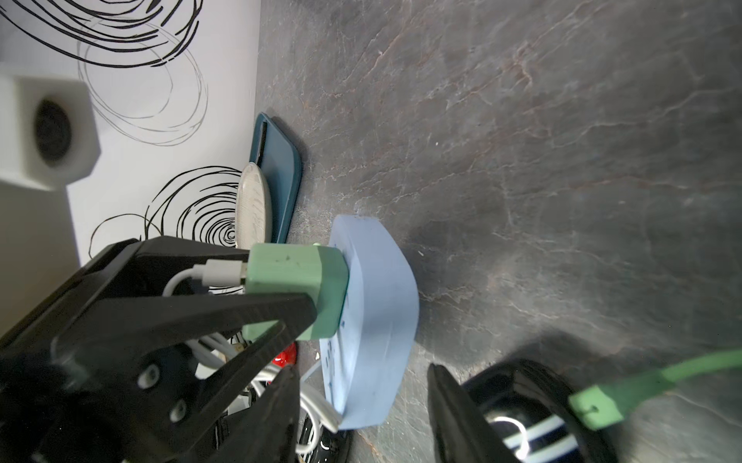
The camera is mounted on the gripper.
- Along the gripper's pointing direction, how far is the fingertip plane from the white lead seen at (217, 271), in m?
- approximately 0.034 m
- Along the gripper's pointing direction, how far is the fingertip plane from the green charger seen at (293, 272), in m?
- approximately 0.032 m
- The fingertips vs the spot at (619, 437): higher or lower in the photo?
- higher
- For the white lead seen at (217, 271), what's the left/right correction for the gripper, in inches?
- left 2.6 in
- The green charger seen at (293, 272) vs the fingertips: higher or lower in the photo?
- higher
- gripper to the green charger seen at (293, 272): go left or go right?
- left
